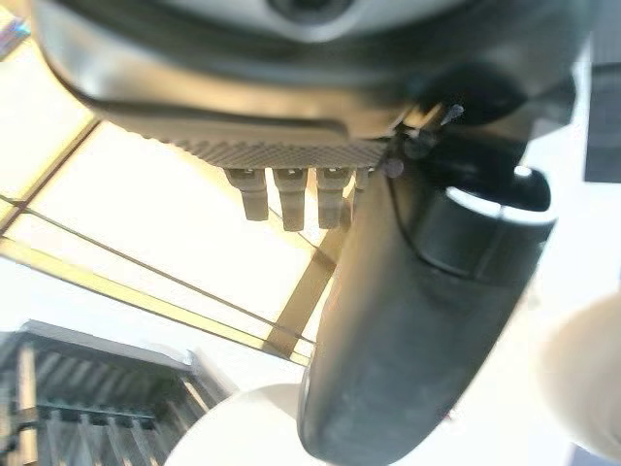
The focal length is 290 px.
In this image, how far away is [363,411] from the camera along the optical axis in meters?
0.083

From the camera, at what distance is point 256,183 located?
118mm

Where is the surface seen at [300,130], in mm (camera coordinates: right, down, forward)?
(-4, -21, 53)

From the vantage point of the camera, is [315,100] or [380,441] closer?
[315,100]

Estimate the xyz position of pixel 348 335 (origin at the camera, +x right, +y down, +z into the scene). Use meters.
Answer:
(0.006, 0.021, 0.069)

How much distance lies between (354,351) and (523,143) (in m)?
0.053

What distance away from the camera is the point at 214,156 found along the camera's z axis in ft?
0.233

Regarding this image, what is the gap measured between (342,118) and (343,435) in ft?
0.293

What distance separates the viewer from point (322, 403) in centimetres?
9.1

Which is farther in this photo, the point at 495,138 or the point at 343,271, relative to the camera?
the point at 343,271

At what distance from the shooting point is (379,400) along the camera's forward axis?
0.077 metres

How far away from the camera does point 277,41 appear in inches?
1.51

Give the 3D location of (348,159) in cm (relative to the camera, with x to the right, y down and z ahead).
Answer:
(0.5, -2.0, 6.7)

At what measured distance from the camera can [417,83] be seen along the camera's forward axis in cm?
4.3

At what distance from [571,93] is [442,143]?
1.8 cm

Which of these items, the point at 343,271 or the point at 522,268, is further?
the point at 343,271

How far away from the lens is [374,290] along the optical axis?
0.203 feet

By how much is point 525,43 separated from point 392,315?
48 millimetres

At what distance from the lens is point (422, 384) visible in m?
0.067

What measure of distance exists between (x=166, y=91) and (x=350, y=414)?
0.289 feet

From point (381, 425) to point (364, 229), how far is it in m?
0.059
